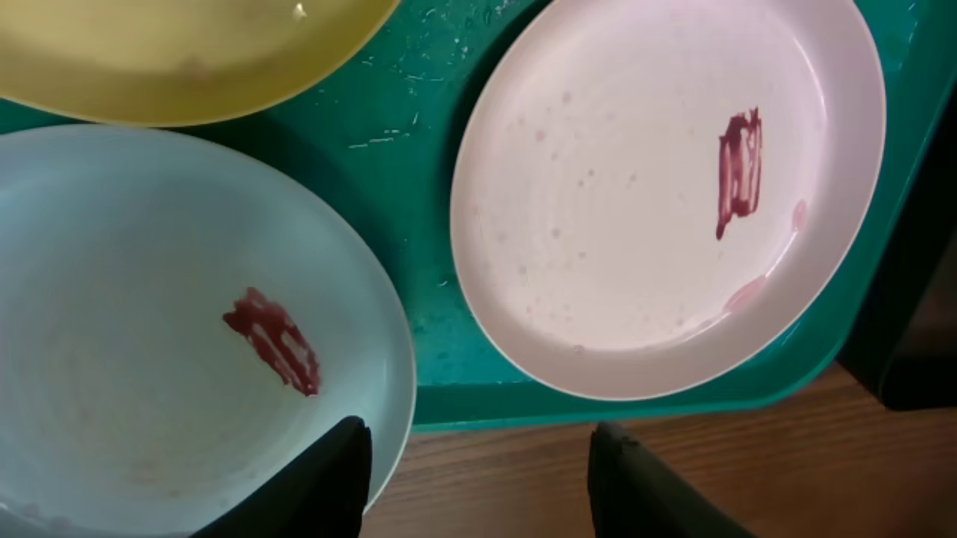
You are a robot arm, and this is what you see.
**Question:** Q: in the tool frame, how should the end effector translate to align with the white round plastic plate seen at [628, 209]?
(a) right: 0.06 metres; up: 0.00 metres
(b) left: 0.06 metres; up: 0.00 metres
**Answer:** (a) right: 0.06 metres; up: 0.00 metres

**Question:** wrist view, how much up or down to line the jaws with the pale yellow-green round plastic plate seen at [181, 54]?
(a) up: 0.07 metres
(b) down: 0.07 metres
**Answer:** (a) up: 0.07 metres

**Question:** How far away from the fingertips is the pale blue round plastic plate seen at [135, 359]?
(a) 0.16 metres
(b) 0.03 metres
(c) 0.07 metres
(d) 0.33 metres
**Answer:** (a) 0.16 metres

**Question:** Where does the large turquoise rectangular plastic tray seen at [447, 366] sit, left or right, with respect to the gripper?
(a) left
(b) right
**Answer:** (a) left

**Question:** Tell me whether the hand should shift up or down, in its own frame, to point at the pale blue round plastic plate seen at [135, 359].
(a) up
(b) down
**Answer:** (b) down

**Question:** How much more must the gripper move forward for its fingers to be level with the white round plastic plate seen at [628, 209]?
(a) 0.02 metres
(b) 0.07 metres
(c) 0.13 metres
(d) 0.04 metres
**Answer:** (c) 0.13 metres

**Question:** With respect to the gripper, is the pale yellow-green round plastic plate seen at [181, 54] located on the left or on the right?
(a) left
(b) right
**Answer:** (a) left

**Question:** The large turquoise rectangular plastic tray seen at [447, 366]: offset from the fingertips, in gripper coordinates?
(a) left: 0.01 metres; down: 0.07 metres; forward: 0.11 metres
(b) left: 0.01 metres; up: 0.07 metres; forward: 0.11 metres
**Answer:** (a) left: 0.01 metres; down: 0.07 metres; forward: 0.11 metres

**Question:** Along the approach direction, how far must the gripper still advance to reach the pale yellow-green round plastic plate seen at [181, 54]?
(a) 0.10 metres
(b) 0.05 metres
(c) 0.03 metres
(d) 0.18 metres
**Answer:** (a) 0.10 metres

